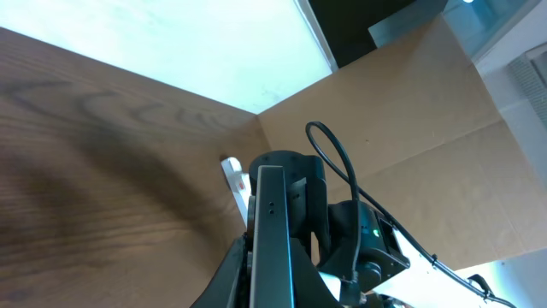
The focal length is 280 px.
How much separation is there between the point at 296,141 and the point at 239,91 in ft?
1.093

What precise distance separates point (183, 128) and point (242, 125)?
0.364m

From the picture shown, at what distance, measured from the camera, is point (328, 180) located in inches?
41.90

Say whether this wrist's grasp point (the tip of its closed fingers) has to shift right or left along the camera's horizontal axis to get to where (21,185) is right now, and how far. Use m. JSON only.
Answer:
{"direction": "left", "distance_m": 0.298}

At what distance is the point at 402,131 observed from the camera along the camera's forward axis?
990 mm

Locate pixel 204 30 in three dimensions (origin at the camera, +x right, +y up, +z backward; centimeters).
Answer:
(-14.4, 25.2, -56.2)

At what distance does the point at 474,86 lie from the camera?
0.907m

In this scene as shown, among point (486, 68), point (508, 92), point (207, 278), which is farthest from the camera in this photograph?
point (508, 92)

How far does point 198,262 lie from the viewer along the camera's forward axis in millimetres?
527

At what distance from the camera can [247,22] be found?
0.596 metres

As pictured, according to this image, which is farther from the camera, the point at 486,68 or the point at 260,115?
the point at 486,68

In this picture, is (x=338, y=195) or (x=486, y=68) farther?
(x=486, y=68)

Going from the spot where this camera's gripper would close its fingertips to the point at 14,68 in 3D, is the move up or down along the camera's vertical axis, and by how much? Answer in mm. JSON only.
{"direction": "up", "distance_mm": 150}

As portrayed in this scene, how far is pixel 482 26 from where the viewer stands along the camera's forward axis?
277.6 cm

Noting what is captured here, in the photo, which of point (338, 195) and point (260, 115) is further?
point (260, 115)

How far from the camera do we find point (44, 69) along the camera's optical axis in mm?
411

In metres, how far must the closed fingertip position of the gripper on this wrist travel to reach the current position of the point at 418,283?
0.271

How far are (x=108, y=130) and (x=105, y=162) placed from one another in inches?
2.48

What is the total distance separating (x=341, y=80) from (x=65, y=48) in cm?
87.4

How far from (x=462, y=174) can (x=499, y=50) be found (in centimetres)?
202.3

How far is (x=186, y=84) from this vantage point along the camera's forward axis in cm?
73.3

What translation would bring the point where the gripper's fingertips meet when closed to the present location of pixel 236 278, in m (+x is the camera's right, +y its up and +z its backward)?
(-0.009, 0.004, 0.028)

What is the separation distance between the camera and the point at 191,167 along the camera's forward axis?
2.090 feet

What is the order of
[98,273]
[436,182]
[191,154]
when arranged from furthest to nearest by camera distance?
[436,182], [191,154], [98,273]

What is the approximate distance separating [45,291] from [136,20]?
1.353ft

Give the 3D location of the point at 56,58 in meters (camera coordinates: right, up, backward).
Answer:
(-0.348, 0.152, -0.436)

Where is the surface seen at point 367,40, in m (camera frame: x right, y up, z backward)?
(0.336, 0.418, -1.016)
